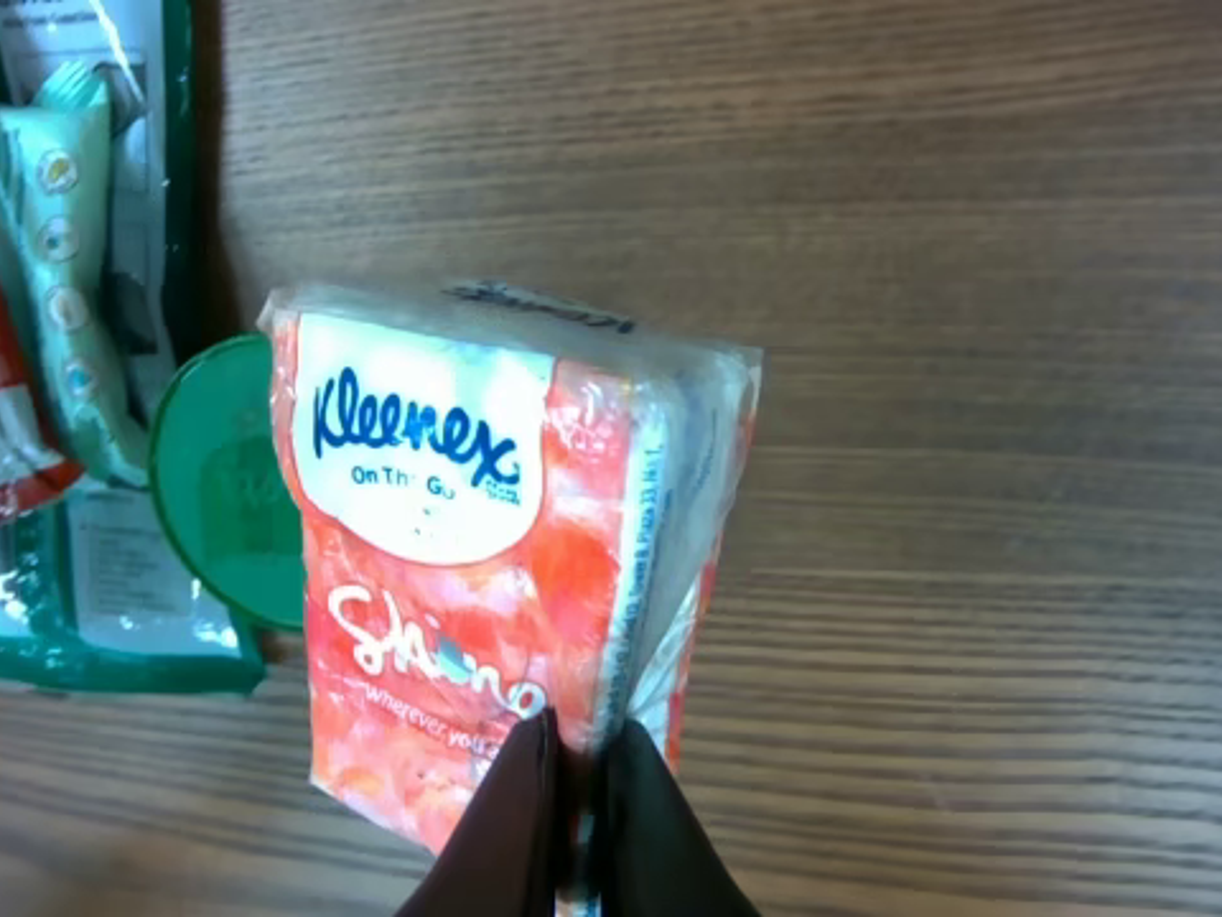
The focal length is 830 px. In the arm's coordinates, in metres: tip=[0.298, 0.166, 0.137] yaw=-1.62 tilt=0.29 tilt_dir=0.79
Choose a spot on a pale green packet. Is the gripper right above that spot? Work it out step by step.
Pale green packet: at (47, 141)
Spot straight below the gripper: (695, 459)
Error right in the image ≈ -0.177 m
Error up in the image ≈ 0.087 m
Image right, in the arm's axes = (cos(yaw), sin(yaw)) = (cos(-1.62), sin(-1.62)) = (-0.049, -0.999)
Image up, in the arm's axes = (-sin(yaw), cos(yaw)) = (0.999, -0.049)
Move = error right * image right + error up * image up = -0.177 * (-0.049, -0.999) + 0.087 * (0.999, -0.049) = (0.096, 0.173) m
Goal = tip + move = (0.298, 0.166) + (0.096, 0.173) = (0.394, 0.339) m
Distance to move = sqrt(0.096^2 + 0.173^2) = 0.198 m
Lined up (within 0.02 m)? 0.198 >= 0.02, so no
